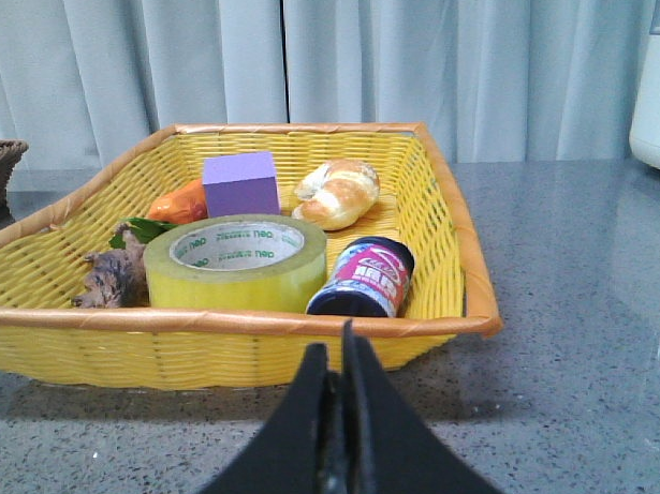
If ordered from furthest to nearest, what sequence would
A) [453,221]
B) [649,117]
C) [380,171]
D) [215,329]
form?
[649,117] > [380,171] > [453,221] > [215,329]

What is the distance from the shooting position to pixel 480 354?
30.6cm

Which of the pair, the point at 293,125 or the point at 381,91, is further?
the point at 381,91

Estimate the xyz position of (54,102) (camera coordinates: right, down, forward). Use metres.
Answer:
(-0.390, -0.205, 0.750)

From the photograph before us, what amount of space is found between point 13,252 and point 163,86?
1.507 ft

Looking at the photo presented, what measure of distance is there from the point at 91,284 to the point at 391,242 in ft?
0.620

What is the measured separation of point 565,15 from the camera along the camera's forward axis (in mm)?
666

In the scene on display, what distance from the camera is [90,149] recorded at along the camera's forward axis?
0.779 metres

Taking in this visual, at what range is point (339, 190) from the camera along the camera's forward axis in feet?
1.500

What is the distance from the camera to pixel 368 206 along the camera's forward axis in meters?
0.474

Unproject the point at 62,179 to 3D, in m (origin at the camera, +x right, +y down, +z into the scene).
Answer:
(-0.366, -0.093, 0.727)

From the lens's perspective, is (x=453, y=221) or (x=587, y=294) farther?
(x=587, y=294)

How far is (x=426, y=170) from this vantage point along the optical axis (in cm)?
45.4

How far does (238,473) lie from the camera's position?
0.069 meters

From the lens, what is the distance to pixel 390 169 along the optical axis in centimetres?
57.0

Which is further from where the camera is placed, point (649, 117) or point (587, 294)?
point (649, 117)

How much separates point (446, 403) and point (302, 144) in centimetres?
37.1

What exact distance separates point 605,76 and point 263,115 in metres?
0.456

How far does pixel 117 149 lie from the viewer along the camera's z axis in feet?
2.521

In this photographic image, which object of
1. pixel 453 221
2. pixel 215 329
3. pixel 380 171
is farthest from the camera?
pixel 380 171

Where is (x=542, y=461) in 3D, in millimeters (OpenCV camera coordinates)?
(91, 92, 231)

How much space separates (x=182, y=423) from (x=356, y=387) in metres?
0.196

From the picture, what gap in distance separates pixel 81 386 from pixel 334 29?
22.26 inches
